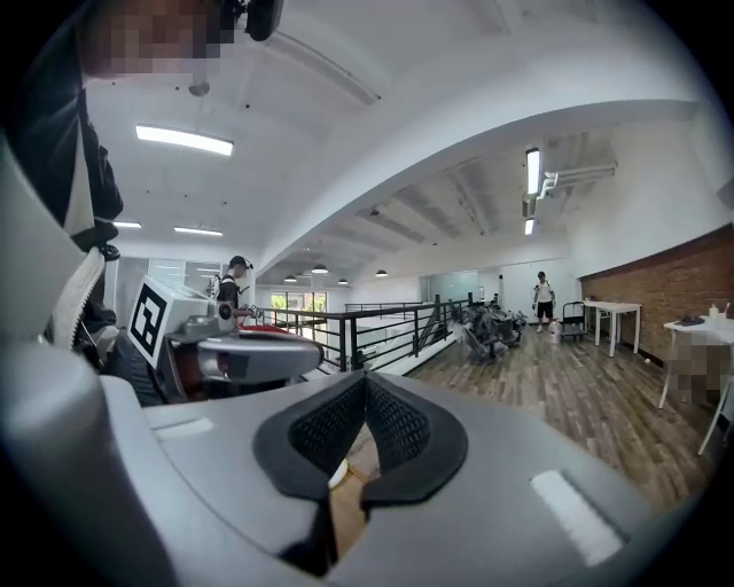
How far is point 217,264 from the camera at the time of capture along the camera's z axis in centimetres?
418.6

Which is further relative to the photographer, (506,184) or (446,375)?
(506,184)

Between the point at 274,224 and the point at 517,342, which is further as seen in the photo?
the point at 274,224

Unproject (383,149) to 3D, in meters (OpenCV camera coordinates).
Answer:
(0.152, -1.300, 1.380)

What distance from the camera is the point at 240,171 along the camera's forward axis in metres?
2.570

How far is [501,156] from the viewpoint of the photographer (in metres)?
2.010

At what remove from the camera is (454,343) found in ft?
12.479

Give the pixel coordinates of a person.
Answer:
(541, 299)

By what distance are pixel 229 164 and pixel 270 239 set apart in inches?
82.21

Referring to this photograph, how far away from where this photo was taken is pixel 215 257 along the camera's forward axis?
412.2 cm

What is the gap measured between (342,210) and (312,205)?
2.740ft

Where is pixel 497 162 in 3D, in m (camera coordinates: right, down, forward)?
(2.235, -2.157, 2.176)

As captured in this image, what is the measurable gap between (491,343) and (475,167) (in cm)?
302.3

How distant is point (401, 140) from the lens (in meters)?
1.222

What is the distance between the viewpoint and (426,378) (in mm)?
2194

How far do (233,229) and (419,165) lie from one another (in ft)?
18.658

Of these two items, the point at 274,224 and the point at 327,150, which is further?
the point at 274,224

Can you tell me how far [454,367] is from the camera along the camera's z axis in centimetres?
243.4
